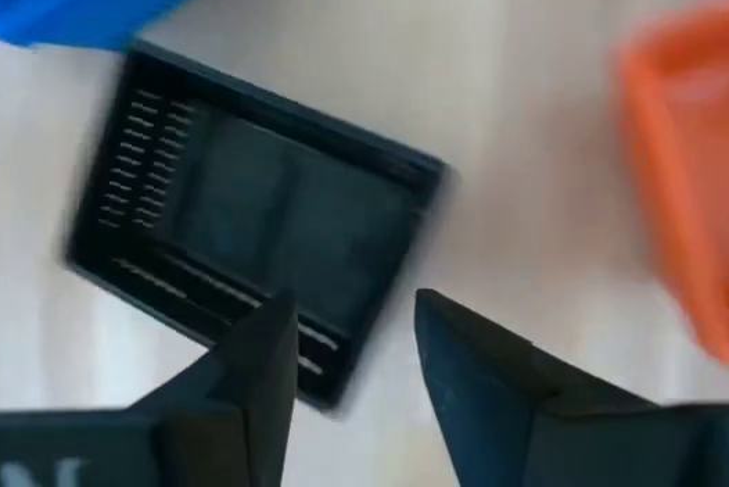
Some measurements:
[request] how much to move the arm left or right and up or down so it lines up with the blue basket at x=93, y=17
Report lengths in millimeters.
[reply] Shift 124 mm to the left and 81 mm up.
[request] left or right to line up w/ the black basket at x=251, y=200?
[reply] For the black basket at x=251, y=200, it's left.
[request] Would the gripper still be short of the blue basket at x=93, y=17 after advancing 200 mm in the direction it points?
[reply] Nope
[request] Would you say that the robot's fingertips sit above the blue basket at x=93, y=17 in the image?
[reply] Nope.
